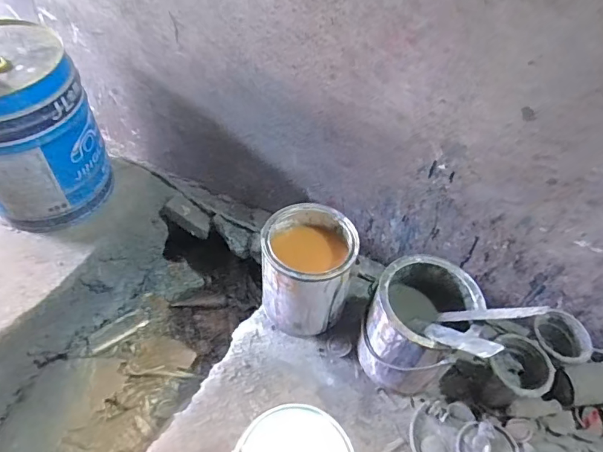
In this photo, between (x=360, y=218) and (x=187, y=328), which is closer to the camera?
(x=360, y=218)

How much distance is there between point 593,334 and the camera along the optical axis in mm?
830

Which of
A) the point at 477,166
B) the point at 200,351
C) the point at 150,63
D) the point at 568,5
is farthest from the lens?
the point at 200,351

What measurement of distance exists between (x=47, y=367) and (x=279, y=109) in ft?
2.573

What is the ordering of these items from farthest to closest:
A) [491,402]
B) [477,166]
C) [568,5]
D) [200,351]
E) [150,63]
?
[200,351]
[150,63]
[491,402]
[477,166]
[568,5]

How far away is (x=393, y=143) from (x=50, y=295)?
2.474 ft

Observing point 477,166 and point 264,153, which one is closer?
point 477,166

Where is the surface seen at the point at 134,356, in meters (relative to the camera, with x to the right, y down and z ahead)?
(-0.394, 0.307, 1.045)

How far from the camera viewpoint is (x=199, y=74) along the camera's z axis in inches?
34.22

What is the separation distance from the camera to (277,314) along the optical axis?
0.825m

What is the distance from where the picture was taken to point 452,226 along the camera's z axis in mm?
818

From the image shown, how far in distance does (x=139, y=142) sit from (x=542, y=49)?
0.936 meters

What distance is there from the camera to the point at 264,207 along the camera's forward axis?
1050mm

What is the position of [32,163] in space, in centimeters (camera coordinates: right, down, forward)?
(-52.3, -12.2, 86.3)

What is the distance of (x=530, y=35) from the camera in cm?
53.9

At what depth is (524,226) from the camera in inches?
29.21

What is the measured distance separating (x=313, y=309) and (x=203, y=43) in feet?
1.710

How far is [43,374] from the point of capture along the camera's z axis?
1007mm

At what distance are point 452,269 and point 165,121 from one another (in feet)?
2.341

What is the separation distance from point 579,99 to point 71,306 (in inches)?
39.83

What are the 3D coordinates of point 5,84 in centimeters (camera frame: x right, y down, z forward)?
(-52.4, -25.1, 78.5)

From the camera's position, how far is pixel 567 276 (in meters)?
0.774

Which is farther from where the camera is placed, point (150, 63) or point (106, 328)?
point (106, 328)
